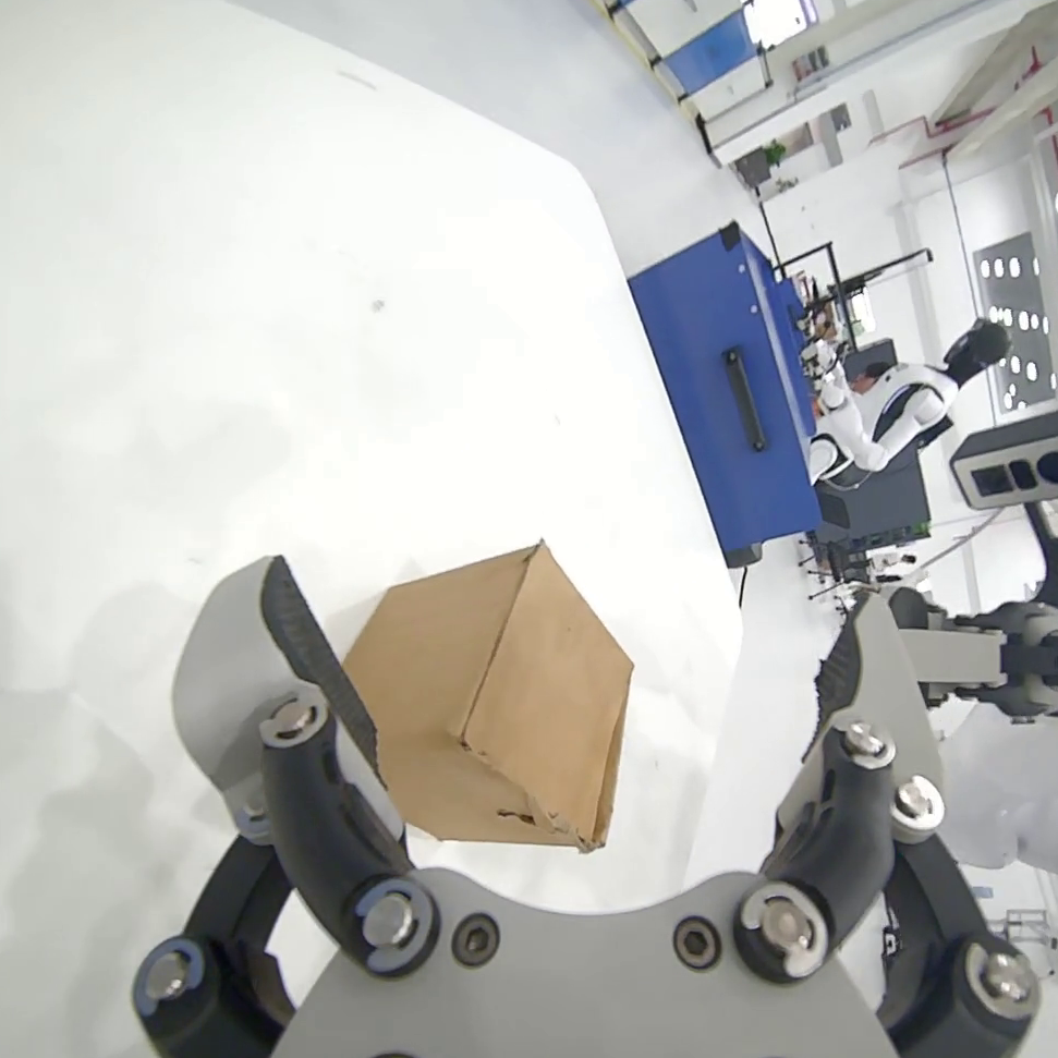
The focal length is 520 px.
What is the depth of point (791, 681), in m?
4.211
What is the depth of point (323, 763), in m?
0.072
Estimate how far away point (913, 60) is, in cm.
440.2
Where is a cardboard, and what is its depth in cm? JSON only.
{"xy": [494, 686], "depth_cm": 15.8}
